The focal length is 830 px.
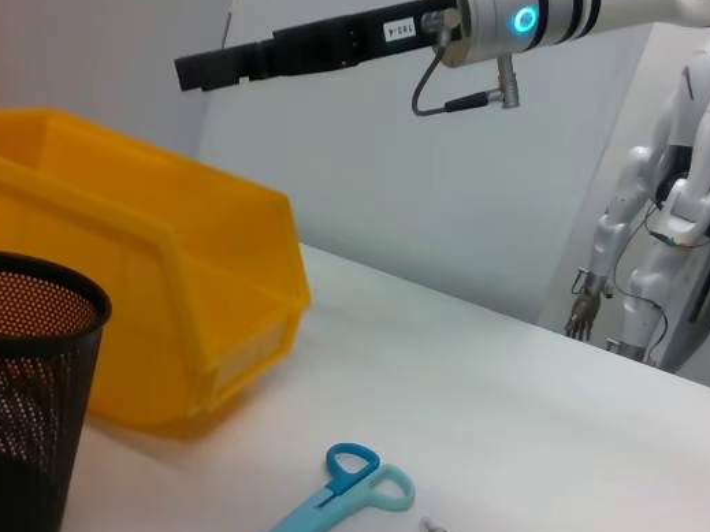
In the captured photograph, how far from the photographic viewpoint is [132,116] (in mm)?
737

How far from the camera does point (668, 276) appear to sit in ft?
6.114

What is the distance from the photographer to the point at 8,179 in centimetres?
42.1

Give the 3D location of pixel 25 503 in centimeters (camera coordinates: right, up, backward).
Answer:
(-12.7, -9.2, -31.9)

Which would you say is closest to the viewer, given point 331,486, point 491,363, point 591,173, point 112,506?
point 112,506

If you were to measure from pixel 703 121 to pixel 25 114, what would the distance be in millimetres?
1627

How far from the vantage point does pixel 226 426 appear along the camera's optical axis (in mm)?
480

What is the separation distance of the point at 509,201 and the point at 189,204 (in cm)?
40.5

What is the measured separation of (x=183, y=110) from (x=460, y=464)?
1.592 ft

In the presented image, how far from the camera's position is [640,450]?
2.045ft

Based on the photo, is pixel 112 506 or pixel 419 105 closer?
pixel 112 506

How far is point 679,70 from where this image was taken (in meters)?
2.270

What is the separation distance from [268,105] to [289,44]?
445 millimetres

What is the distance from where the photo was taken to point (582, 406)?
0.668 meters

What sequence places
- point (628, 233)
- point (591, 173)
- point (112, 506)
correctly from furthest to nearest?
point (628, 233) > point (591, 173) > point (112, 506)

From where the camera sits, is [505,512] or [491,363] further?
[491,363]

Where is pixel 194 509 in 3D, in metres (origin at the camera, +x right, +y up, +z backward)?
(-0.077, -0.117, -0.398)

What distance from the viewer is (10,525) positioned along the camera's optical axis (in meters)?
0.318

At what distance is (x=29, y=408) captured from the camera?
30.3 centimetres

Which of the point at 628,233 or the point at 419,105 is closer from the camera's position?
the point at 419,105

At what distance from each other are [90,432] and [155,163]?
0.187m

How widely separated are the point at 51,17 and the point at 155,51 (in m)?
0.164

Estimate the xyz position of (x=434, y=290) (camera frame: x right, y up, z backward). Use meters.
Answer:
(0.084, -0.026, -0.884)
